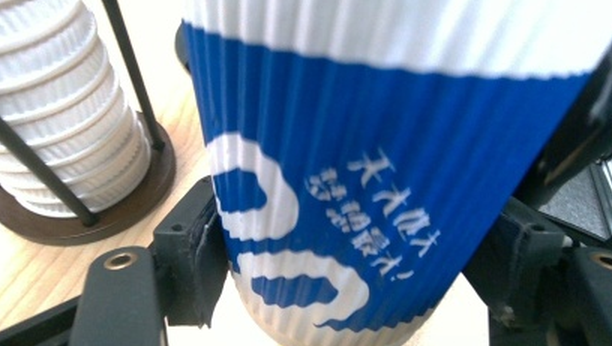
[request] Can you tell how far pixel <176, 256> is from the camera?
(A) 11.9 cm
(B) 6.6 cm
(C) 21.3 cm
(D) 38.3 cm
[reply] B
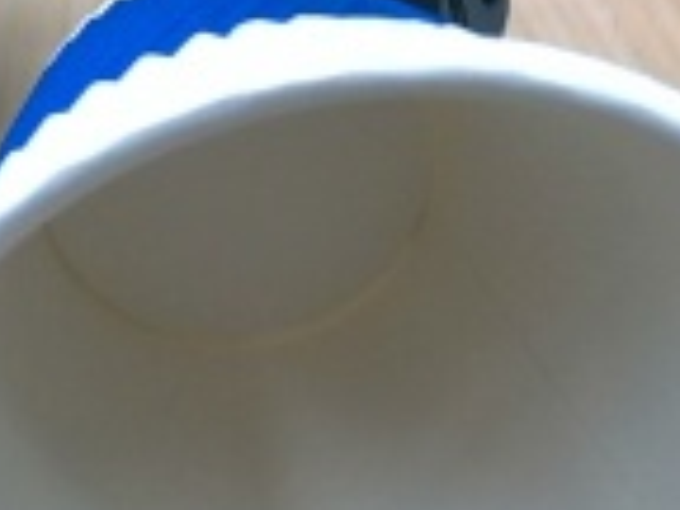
[request] Can you tell how far pixel <35, 389> is from the camera?
(A) 10.9 cm
(B) 5.6 cm
[reply] A
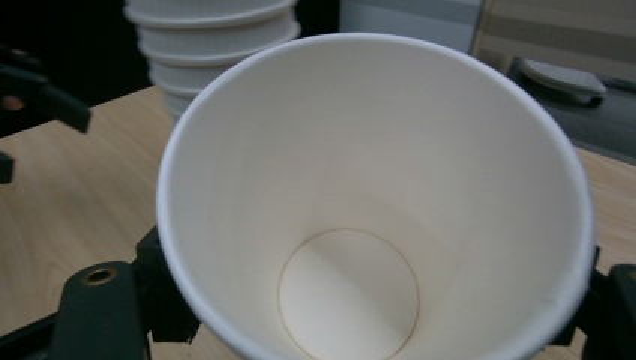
[request] Can you tell how far pixel <24, 86> is from the camera?
(A) 24.5 cm
(B) 13.5 cm
[reply] A
